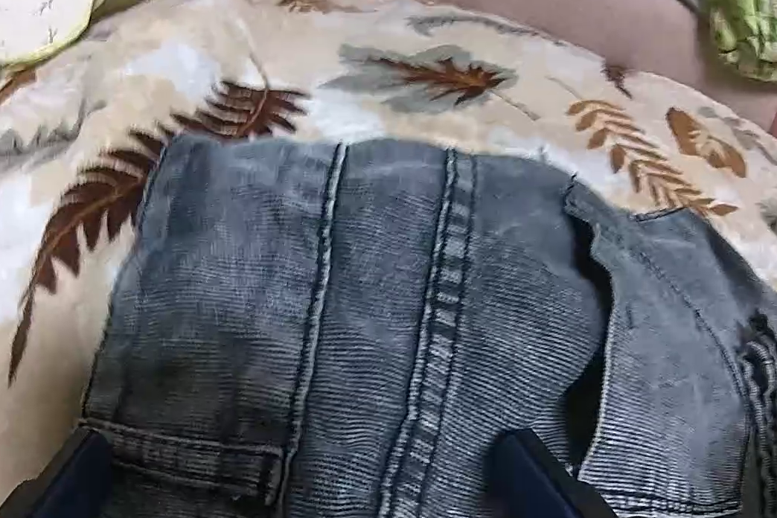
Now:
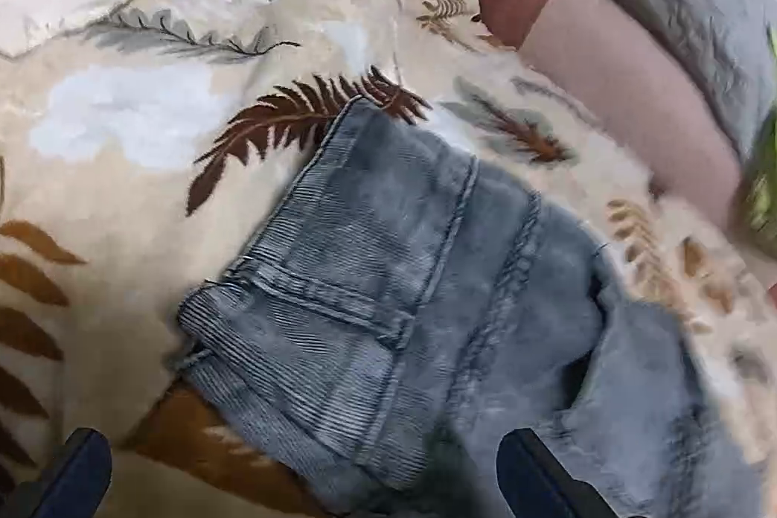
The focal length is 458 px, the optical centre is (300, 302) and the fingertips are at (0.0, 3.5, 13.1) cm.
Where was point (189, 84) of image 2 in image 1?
[8, 207]
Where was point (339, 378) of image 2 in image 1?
out of view
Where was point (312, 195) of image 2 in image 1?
[132, 302]
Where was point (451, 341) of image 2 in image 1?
[355, 457]
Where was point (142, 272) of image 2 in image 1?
out of view
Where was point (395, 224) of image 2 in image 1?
[235, 303]
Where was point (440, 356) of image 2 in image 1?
[340, 489]
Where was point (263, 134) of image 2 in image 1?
[71, 241]
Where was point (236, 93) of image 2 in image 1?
[56, 194]
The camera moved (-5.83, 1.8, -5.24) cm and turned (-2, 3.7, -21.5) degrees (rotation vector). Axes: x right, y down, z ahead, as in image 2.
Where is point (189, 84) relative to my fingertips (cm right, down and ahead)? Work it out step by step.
Same point in image 1: (8, 207)
Lens distortion: too large to triangulate
Estimated depth ≈ 21.5 cm
Right of the camera ≈ -5.8 cm
Down from the camera ≈ -11.4 cm
Offset = (right, down, depth) - fingertips = (-5.8, -11.4, 21.5) - (0.0, 3.5, 13.1) = (-5.8, -14.9, 8.4) cm
Would closing now pinch that exact spot? no
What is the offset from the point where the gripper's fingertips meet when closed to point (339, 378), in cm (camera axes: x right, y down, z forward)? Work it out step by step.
Same point in image 1: out of view, so can't triangulate
Estimated depth ≈ 12.9 cm
Right of the camera = (x - centre x) × depth / focal length = (339 - 300) × 12.9 / 458 = 1.1 cm
Down from the camera = (y - centre y) × depth / focal length = (378 - 302) × 12.9 / 458 = 2.1 cm
Offset = (right, down, depth) - fingertips = (1.1, 2.1, 12.9) - (0.0, 3.5, 13.1) = (1.1, -1.4, -0.2) cm
Would closing now pinch that exact spot? maybe
